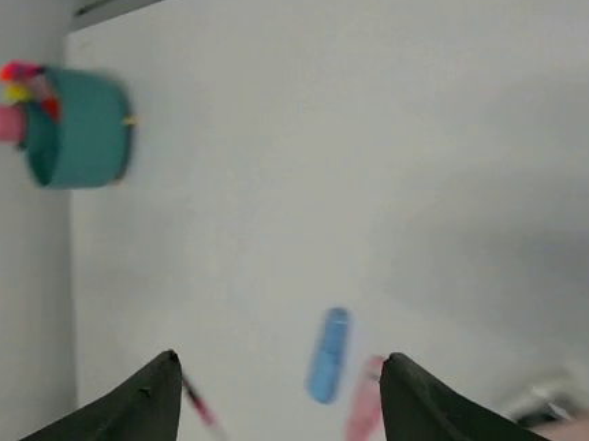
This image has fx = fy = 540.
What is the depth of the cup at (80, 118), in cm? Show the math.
True span ≈ 14.0 cm
Edges: (78, 187), (83, 71)
Span in pixels = √((83 - 78)² + (187 - 71)²) = 116 px
Distance = focal length · true span / span in pixels = 540 · 14.0 / 116 = 65.2 cm
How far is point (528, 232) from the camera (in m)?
0.326
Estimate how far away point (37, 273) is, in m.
0.927
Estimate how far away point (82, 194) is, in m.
0.820
